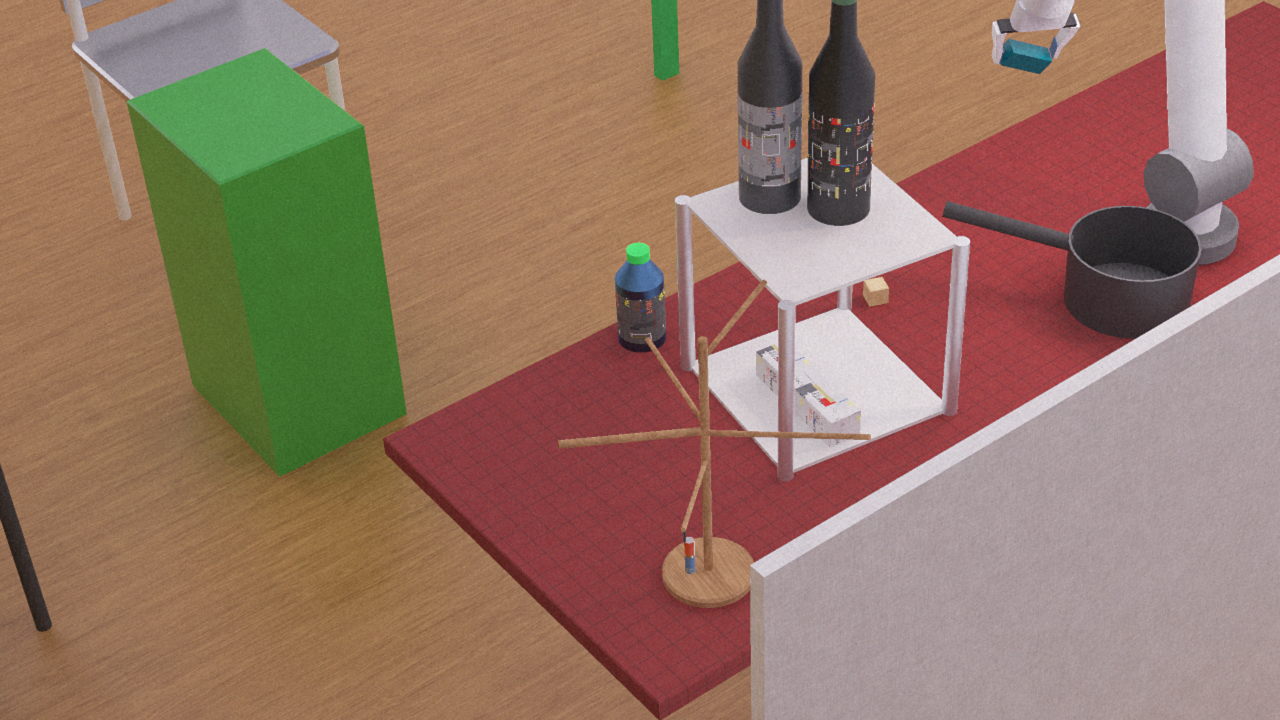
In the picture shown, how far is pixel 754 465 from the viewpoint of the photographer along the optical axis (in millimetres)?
2472

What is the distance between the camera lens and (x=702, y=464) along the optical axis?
2.198m

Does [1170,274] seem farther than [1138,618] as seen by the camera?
Yes

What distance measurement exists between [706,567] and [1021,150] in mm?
999

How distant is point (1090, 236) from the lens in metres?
2.716

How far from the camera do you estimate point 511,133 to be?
4761 millimetres

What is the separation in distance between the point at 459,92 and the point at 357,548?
1.582 metres

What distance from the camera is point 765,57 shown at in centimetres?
230.7

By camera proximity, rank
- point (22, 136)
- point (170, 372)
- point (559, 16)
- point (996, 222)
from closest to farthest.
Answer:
point (996, 222), point (170, 372), point (22, 136), point (559, 16)

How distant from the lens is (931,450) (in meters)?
2.480

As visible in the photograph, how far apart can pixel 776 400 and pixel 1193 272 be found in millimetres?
569

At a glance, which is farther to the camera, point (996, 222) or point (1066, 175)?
point (1066, 175)

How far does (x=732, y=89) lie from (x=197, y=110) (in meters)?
1.637

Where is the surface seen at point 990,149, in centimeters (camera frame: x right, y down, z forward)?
(52.0, -31.3, 299.3)

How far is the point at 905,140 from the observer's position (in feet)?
15.319

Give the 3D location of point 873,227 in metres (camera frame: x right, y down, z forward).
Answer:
(0.278, -0.158, 2.400)

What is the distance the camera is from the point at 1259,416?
7.559 feet
